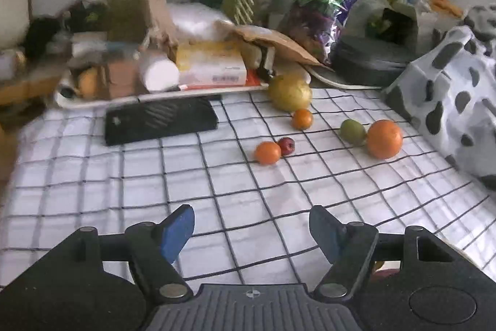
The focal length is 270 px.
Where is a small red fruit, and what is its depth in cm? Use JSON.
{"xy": [286, 146], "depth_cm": 31.5}
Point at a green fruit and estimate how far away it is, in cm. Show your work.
Location: (353, 132)
Endpoints: (340, 126), (365, 137)
Span in pixels = √((365 − 340)² + (137 − 126)²) = 27 px
Actual span ≈ 3.8 cm
Depth = focal length × actual span / span in pixels = 270 × 3.8 / 27 = 38.0 cm
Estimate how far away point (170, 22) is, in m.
0.413
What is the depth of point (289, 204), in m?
0.267
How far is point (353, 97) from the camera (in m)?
0.462
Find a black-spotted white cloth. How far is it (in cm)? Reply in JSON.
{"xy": [480, 95], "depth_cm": 39.1}
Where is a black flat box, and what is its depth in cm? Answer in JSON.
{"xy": [160, 121], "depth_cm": 32.9}
